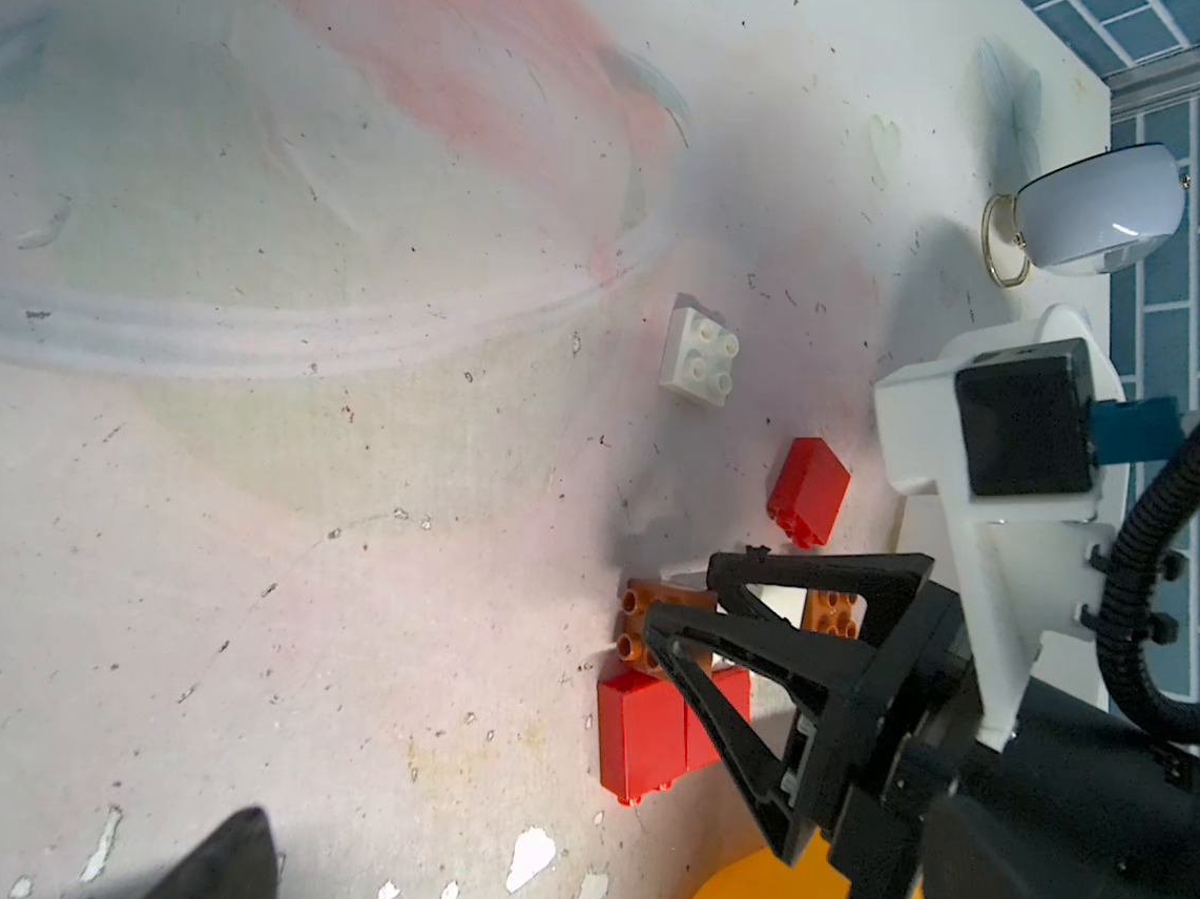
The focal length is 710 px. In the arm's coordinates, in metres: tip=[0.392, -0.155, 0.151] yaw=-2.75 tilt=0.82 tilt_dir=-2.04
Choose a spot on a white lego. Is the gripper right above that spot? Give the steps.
White lego: at (698, 338)
Going straight down, the gripper lands at: (277, 632)
Gap right in the picture ≈ 0.169 m
Gap up in the picture ≈ 0.092 m
Picture right, in the arm's axes = (cos(yaw), sin(yaw)) = (cos(-2.75), sin(-2.75)) = (-0.924, -0.382)
Picture up, in the arm's axes = (-sin(yaw), cos(yaw)) = (0.382, -0.924)
Move = gap right · picture right + gap up · picture up = 0.169 · (-0.924, -0.382) + 0.092 · (0.382, -0.924) = (-0.121, -0.150) m
New position = tip + move = (0.392, -0.155) + (-0.121, -0.150) = (0.271, -0.305) m
Length of the move = √((-0.121)² + (-0.150)²) = 0.193 m
Lined up (within 0.02 m)? 0.193 ≥ 0.02, so no
